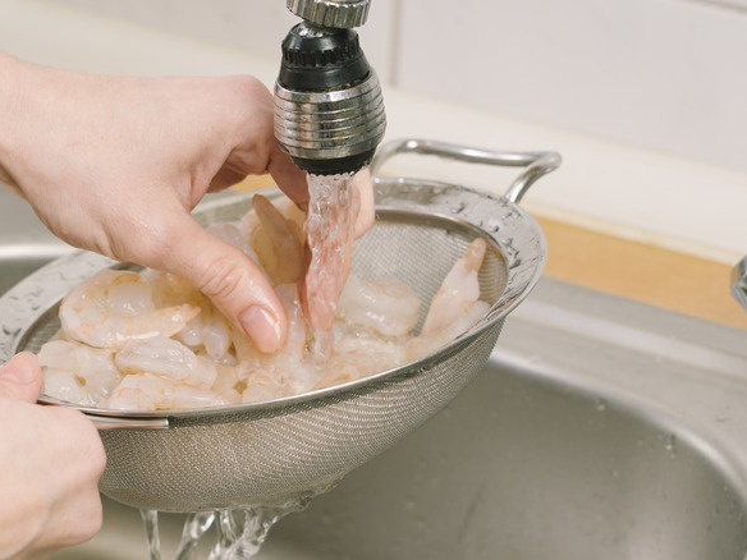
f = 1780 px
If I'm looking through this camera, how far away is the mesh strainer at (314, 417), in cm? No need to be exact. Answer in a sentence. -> I'd say 65cm.
